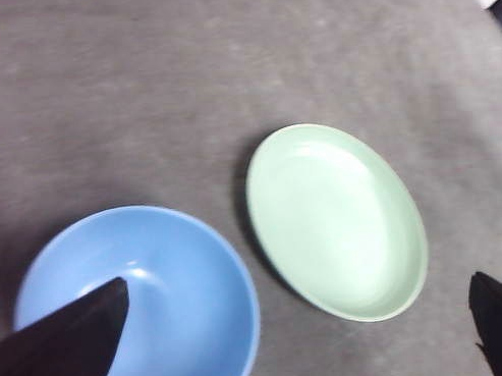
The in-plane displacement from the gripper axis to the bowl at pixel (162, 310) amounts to 9.8 cm to the left and 12.9 cm down.
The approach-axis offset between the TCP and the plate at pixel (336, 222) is 30.5 cm.
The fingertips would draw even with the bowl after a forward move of 16.6 cm.
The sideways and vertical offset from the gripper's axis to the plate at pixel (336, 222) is 3.4 cm to the right and 13.0 cm down.
